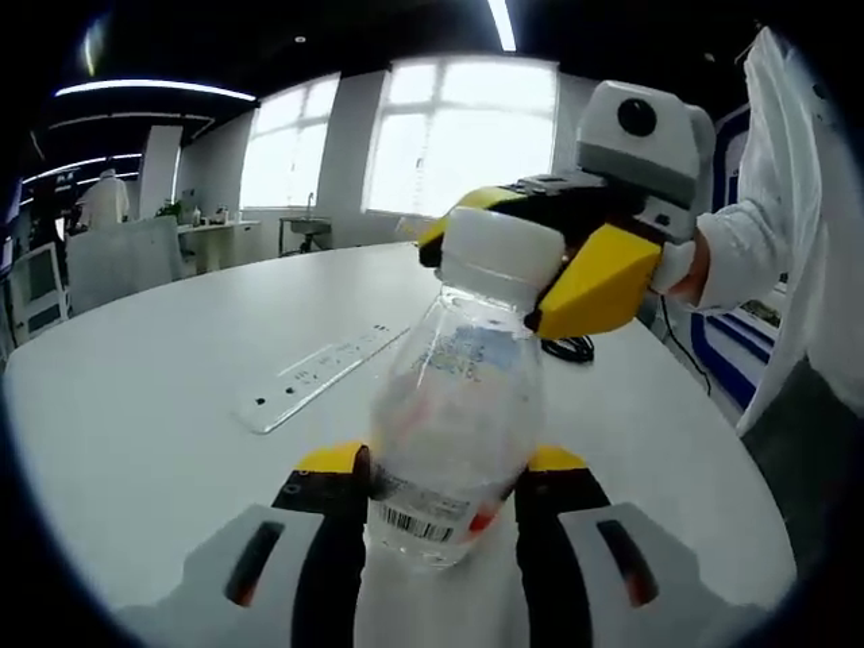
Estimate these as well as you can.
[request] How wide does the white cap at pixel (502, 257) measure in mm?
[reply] 20 mm
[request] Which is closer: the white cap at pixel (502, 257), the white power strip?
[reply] The white cap
